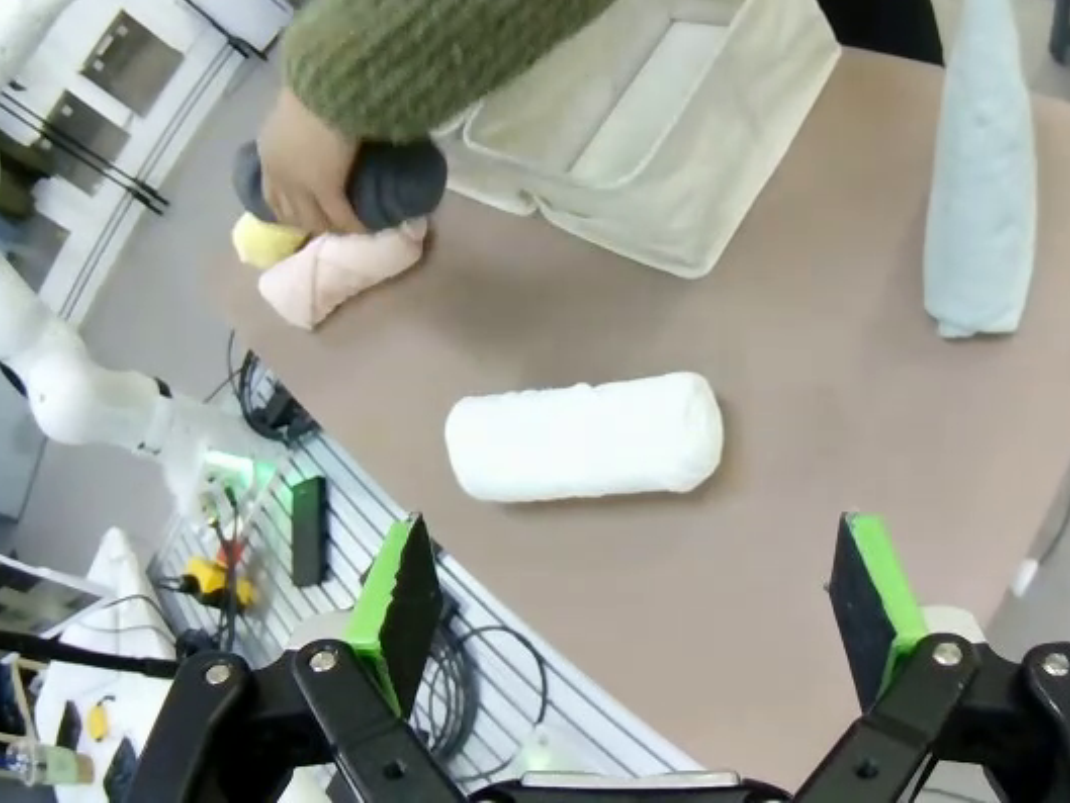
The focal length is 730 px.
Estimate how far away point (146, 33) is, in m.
3.311
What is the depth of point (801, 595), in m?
0.481
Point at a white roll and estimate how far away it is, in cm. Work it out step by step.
Position in the image: (581, 435)
Edges: (579, 383), (592, 497)
Apparent size = sqrt((592 - 579)**2 + (497 - 383)**2) = 115 px
Physical size ~ 8.6 cm
Distance from the camera = focal length * physical size / apparent size = 730 * 8.6 / 115 = 54.6 cm
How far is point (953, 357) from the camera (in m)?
0.496
